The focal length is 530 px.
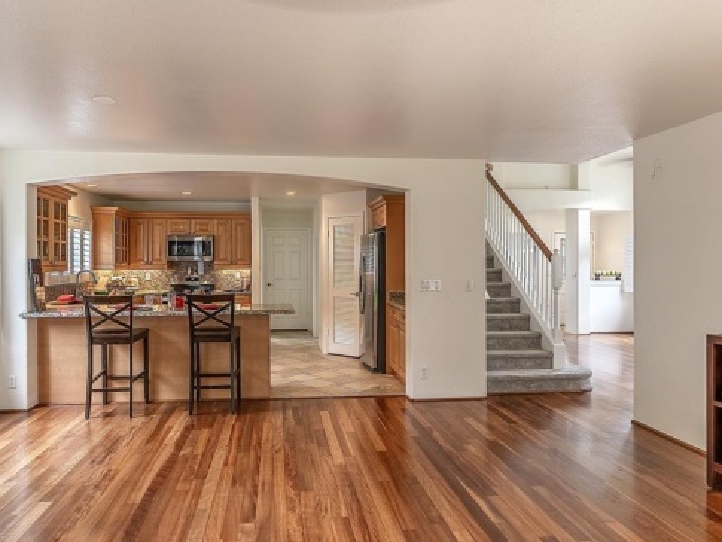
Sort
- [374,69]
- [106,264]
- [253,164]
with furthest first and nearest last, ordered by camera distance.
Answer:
[106,264] > [253,164] > [374,69]

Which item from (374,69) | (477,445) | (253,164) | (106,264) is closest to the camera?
(374,69)

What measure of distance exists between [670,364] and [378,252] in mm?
3305

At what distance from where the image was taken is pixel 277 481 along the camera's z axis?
10.8ft

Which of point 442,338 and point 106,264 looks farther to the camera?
point 106,264

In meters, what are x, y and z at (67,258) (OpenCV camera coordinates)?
(-3.83, -0.17, 6.69)

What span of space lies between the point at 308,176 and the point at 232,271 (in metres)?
4.46

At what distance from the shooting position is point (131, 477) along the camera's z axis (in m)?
3.30

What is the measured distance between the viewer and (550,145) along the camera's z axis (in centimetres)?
476

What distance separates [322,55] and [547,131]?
232 cm

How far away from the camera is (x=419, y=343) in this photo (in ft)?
17.7

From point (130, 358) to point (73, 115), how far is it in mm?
2242

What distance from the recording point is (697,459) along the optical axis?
386cm

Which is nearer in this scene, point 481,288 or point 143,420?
point 143,420

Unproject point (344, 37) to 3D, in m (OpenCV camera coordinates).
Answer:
(-0.08, -1.08, 2.45)

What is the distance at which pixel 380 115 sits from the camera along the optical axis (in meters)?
3.72

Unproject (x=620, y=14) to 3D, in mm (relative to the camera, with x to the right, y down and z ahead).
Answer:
(1063, -1064, 2262)

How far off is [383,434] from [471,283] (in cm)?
188

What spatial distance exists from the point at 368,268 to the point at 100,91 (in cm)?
430

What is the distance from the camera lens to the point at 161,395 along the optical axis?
5159 millimetres

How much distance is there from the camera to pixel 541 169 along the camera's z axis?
10136mm

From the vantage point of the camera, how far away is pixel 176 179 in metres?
6.51

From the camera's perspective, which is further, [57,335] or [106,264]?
[106,264]
